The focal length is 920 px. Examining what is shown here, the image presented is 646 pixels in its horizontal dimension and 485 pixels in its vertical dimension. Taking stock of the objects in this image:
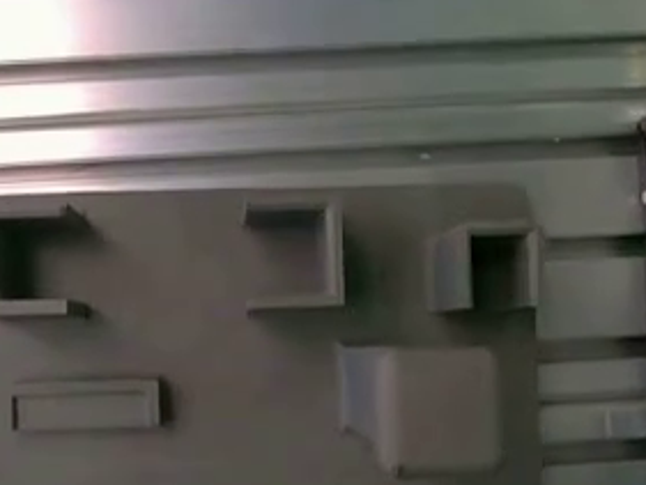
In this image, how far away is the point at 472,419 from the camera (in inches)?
8.15

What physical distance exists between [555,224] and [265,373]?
5.02 inches

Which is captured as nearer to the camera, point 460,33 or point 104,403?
point 104,403

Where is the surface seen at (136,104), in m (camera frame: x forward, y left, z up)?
(0.354, 0.072, 0.053)

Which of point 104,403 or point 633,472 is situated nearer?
point 104,403

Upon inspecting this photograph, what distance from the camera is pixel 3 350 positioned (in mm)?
331

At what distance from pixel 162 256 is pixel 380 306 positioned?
85mm

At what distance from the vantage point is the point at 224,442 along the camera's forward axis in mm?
335

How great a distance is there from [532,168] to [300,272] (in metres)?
0.101

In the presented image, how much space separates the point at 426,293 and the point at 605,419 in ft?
0.286

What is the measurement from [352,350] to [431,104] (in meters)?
0.106

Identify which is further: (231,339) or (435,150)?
(435,150)

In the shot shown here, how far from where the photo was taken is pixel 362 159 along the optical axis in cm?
36.1

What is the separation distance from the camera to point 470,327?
35.0 centimetres

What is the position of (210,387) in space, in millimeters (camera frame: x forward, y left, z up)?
(337, 42, -54)

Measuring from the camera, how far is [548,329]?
0.361 meters

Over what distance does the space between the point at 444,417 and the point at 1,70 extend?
23.5 centimetres

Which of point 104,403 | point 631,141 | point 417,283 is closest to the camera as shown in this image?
point 104,403

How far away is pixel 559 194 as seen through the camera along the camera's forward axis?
367mm

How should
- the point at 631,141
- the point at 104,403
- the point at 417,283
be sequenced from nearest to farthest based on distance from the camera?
the point at 104,403, the point at 417,283, the point at 631,141

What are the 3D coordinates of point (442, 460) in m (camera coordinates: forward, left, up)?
(0.205, -0.027, -0.049)

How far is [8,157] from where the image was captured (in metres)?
0.347

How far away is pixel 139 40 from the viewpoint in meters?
0.356
